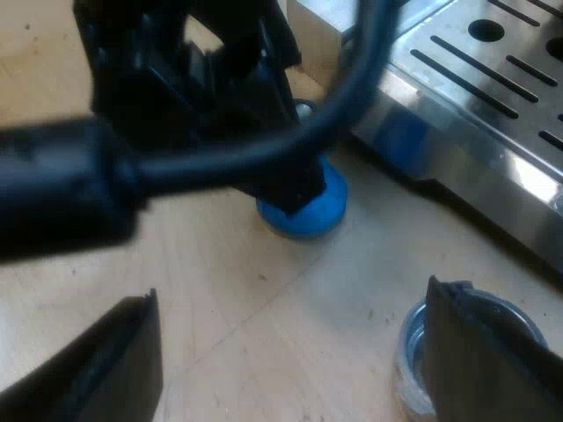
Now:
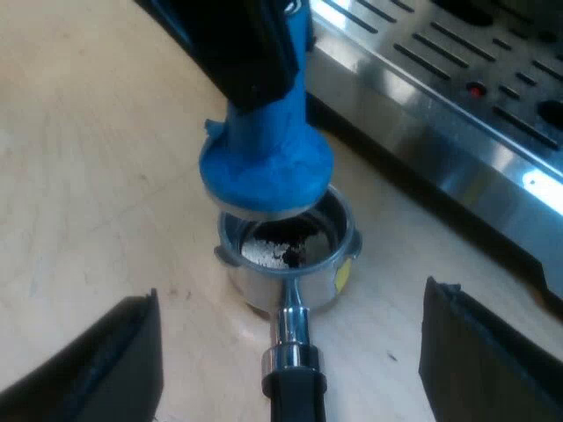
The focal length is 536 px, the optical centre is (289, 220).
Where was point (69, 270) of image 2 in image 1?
[199, 393]
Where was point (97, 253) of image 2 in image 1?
[225, 372]
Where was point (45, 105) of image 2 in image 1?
hidden
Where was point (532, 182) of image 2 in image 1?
out of view
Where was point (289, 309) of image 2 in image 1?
out of view
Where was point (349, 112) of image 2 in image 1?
[491, 208]
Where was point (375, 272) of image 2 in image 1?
hidden
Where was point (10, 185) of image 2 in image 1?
[135, 291]
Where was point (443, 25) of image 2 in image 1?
out of view
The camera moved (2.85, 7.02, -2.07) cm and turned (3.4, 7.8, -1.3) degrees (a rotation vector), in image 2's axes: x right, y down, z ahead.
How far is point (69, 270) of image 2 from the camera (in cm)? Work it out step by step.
Match in image 1: (199, 393)
Lens distortion: small
With the camera's turn undone = (199, 393) rotated by (-3.4, -7.8, 1.3) degrees = (114, 432)
Disparity in y = 432 - 270 = 162 px
Pixels from centre = 432 - 220 = 212 px
Depth = (focal length · move down - pixels from centre · move ahead) / disparity = (536 · 7.02 - 212 · (-2.07)) / 162 = (3762.72 - (-438.84)) / 162 = 4201.56 / 162 = 25.9 cm
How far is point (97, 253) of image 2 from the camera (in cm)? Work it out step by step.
Match in image 1: (225, 372)
Lens distortion: small
With the camera's turn undone = (225, 372) rotated by (-3.4, -7.8, 1.3) degrees = (143, 409)
Disparity in y = 409 - 253 = 156 px
Pixels from centre = 409 - 220 = 189 px
Depth = (focal length · move down - pixels from centre · move ahead) / disparity = (536 · 7.02 - 189 · (-2.07)) / 156 = (3762.72 - (-391.23)) / 156 = 4153.95 / 156 = 26.6 cm
